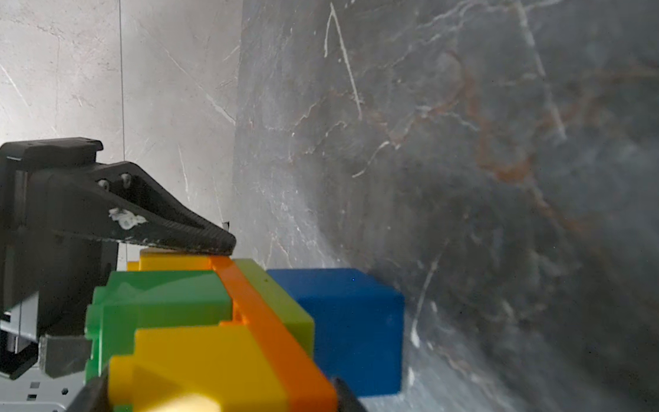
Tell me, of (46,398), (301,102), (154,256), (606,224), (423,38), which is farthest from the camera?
(46,398)

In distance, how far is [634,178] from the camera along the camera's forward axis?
82 mm

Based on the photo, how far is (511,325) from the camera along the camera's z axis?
0.106 meters

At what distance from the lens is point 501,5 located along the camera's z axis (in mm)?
104

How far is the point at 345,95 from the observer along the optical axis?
0.188 meters

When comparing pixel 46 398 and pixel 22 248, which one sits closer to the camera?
pixel 22 248

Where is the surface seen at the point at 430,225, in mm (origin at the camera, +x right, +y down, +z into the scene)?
(28, 5, 133)

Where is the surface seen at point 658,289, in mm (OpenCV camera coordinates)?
(49, 11, 80)

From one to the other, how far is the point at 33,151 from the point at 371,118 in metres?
0.143

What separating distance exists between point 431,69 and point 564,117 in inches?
1.83

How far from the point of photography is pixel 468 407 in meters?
0.121

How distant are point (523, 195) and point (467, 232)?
0.77 inches

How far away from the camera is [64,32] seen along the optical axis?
494mm

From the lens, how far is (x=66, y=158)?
0.162 meters

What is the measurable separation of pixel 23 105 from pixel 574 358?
0.683 metres

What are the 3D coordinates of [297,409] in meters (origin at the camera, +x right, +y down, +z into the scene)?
(-0.007, 0.037, 0.082)

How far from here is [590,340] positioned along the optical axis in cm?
9.0

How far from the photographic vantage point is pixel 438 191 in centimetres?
12.9

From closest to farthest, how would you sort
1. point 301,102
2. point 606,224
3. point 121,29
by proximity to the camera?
point 606,224 → point 301,102 → point 121,29

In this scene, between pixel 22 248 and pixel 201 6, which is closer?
pixel 22 248

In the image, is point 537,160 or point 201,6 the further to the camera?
point 201,6

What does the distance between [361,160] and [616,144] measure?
0.098m

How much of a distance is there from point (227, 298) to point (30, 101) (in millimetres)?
604
